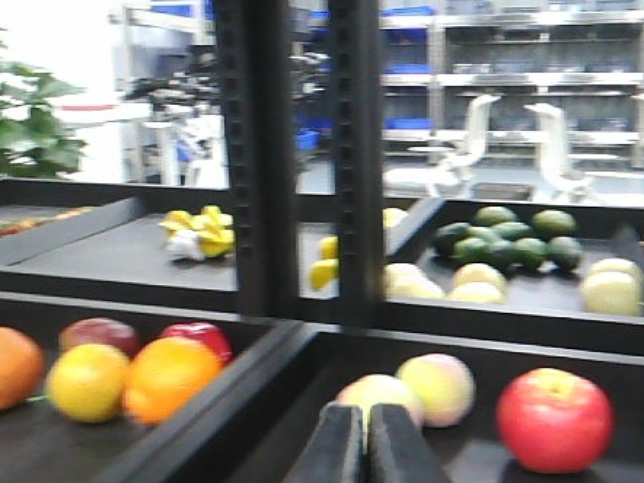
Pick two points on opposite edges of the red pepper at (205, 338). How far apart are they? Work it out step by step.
Physical span ≈ 7.4 cm
Edges: (172, 324), (230, 349)
Span in pixels = √((230 - 172)² + (349 - 324)²) = 63 px
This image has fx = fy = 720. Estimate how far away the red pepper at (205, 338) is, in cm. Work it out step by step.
Depth = focal length × physical span / span in pixels = 720 × 7.4 / 63 = 84.6 cm
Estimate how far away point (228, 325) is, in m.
0.873
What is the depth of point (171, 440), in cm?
59.9
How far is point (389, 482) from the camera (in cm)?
9.1
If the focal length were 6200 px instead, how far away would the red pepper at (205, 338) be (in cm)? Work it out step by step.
Depth = focal length × physical span / span in pixels = 6200 × 7.4 / 63 = 728.3 cm
